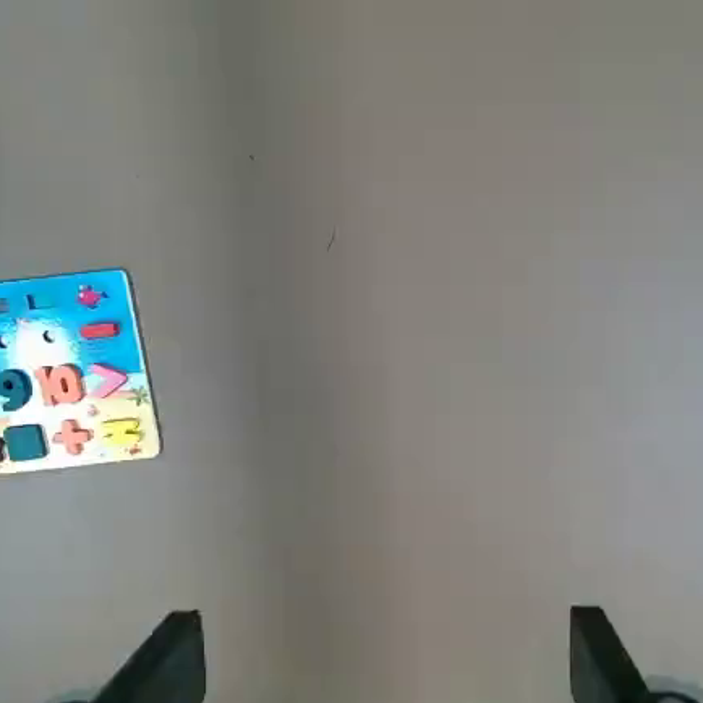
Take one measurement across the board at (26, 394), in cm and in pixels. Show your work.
Physical span ~ 17.8 cm
Edges: (14, 281), (34, 468)
Apparent span = sqrt((34 - 14)**2 + (468 - 281)**2) = 188 px
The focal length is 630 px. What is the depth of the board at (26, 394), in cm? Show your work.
Distance = focal length * physical span / apparent span = 630 * 17.8 / 188 = 59.6 cm
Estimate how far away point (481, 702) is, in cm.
65.3
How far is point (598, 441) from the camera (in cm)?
59.9
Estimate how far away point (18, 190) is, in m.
0.557
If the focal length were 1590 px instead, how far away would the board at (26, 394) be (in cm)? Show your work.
Distance = focal length * physical span / apparent span = 1590 * 17.8 / 188 = 150.5 cm
